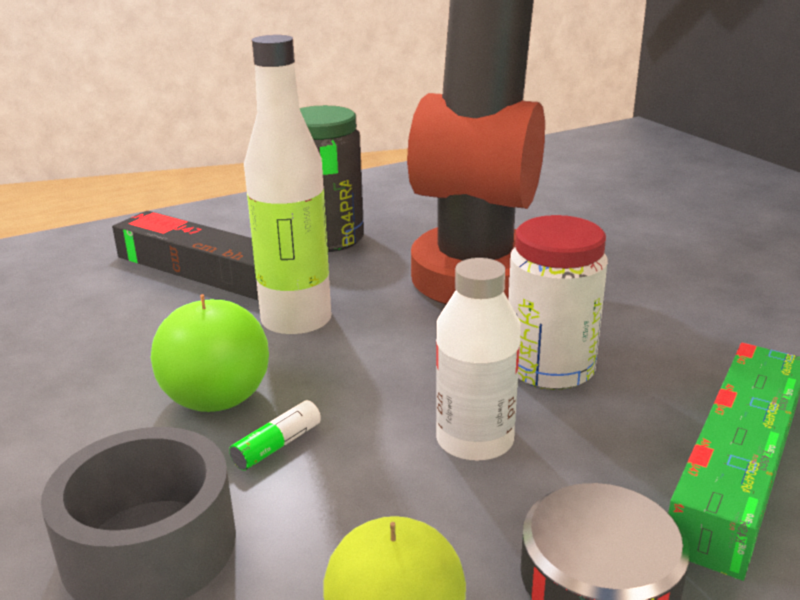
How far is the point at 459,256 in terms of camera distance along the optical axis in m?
0.731

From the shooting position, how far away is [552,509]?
1.497ft

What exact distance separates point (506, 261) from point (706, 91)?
54.6 centimetres

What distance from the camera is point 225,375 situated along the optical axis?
1.845 ft

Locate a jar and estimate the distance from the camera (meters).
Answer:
(558, 299), 0.575 meters

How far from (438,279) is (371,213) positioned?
0.221 m

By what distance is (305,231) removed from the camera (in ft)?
2.154

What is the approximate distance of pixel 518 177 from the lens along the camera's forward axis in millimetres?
667

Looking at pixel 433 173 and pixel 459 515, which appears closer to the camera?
pixel 459 515

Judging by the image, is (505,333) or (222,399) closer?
(505,333)

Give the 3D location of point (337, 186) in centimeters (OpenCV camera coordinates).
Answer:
(-5.9, -10.8, 79.9)

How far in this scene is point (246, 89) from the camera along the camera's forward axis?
11.160ft

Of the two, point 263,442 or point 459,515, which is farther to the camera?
point 263,442

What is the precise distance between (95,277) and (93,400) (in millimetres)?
211

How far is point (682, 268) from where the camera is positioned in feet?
2.590

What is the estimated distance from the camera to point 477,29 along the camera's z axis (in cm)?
66.1

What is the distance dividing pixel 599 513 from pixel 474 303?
140 mm

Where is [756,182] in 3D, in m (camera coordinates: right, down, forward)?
(0.416, -0.137, 0.984)
